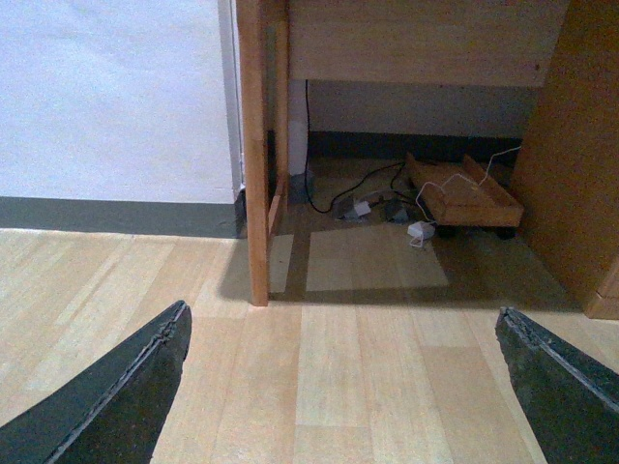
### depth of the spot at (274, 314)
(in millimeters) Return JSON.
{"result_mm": 835}

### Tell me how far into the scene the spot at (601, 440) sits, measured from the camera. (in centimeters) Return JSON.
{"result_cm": 7.0}

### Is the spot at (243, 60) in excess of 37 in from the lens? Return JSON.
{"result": false}

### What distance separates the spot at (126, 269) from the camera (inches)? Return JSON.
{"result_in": 38.0}

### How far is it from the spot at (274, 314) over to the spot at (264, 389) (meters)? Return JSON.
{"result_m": 0.187}

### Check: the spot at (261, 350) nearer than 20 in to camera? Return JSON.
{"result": false}

